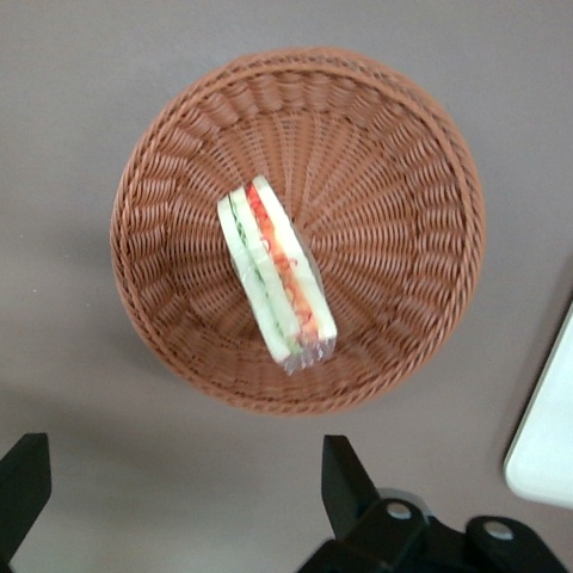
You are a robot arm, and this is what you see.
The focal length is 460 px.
To pick up the reddish-brown basket at <365, 160>, how wide is it across? Answer in mm.
The reddish-brown basket at <365, 160> is approximately 287 millimetres in width.
So how far away from us is the reddish-brown basket at <365, 160> in this picture? Answer in mm.
The distance from the camera to the reddish-brown basket at <365, 160> is 387 millimetres.
